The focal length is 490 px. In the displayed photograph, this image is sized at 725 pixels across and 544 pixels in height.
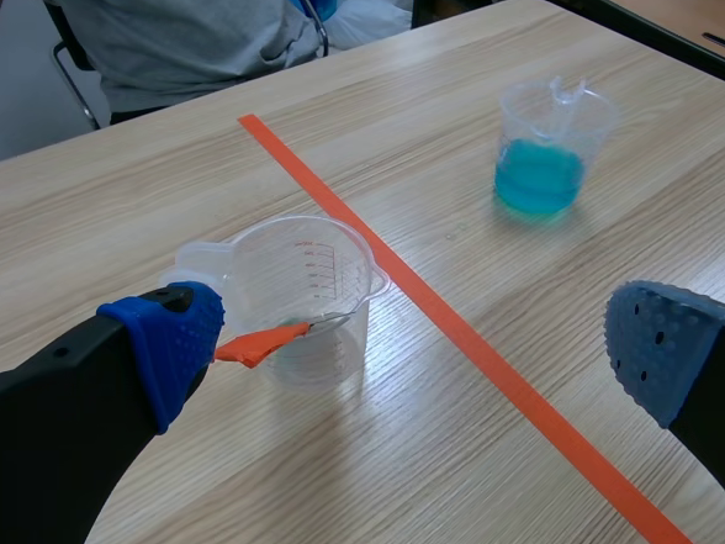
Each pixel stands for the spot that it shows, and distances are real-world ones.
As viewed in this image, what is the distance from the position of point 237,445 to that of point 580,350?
9.70 inches

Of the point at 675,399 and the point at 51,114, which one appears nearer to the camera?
the point at 675,399

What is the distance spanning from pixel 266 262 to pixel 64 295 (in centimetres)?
17.7

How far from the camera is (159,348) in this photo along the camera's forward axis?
9.0 cm

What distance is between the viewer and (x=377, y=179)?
464 mm

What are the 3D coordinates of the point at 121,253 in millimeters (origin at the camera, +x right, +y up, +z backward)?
(-197, 15, -399)

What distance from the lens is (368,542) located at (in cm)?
26.6

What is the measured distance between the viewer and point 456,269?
39.4 cm

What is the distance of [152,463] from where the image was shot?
29.2cm

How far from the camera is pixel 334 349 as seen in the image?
291 mm

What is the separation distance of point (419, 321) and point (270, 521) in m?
0.167

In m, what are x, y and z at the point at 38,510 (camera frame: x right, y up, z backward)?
(-0.046, -0.034, -0.068)

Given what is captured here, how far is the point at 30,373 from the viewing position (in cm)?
6.7

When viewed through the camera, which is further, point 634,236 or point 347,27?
point 347,27

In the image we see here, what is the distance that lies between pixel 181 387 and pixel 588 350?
322 mm

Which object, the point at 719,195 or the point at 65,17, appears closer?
the point at 719,195

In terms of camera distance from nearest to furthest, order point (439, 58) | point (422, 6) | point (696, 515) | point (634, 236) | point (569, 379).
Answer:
1. point (696, 515)
2. point (569, 379)
3. point (634, 236)
4. point (439, 58)
5. point (422, 6)

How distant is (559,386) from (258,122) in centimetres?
39.2

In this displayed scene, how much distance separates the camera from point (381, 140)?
0.505 meters

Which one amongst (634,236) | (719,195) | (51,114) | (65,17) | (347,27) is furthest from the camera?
(347,27)

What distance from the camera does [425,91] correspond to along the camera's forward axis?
0.567 metres

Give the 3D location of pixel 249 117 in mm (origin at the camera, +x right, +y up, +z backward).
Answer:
(-121, 166, -526)

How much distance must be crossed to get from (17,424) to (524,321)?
0.343 m
